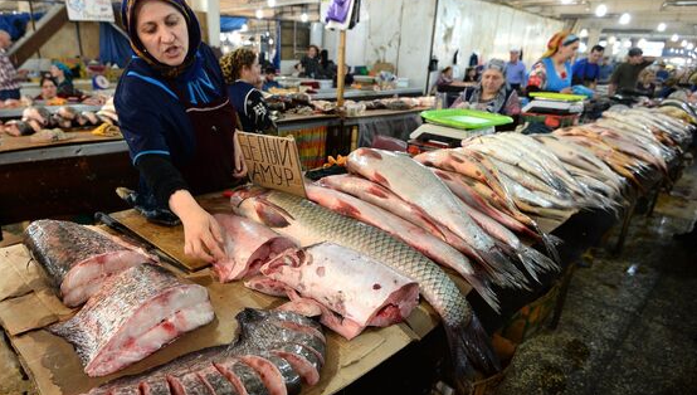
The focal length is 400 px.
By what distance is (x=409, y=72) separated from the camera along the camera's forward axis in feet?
45.6

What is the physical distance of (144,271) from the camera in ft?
4.28

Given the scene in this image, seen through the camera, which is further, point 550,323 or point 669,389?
point 550,323

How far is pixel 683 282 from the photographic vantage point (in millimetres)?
4750

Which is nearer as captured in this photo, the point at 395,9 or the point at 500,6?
the point at 395,9

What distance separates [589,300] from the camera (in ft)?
14.0

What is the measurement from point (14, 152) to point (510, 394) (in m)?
4.83

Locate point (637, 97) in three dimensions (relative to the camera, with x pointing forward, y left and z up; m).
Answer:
(9.06, -6.25, 2.18)

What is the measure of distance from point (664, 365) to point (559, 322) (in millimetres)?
781

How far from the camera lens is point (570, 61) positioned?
234 inches

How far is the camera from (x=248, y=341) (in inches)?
46.4

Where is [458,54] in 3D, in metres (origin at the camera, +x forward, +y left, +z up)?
(14.51, -3.90, 5.10)

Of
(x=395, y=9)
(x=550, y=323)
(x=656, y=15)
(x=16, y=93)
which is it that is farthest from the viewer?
(x=656, y=15)

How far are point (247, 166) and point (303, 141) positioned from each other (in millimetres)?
3938

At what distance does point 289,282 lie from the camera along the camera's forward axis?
56.6 inches

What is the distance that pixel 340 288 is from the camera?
4.43 ft

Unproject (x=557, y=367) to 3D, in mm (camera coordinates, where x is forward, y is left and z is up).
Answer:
(3304, -1667, -1362)

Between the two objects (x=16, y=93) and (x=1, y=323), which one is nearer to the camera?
(x=1, y=323)

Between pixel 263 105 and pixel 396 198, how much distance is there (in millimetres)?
1851

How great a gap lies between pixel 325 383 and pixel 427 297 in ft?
1.73

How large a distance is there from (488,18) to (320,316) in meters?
16.9

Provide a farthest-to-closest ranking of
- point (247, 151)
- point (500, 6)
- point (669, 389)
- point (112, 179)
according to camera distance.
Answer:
point (500, 6) > point (112, 179) > point (669, 389) > point (247, 151)

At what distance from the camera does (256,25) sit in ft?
91.1
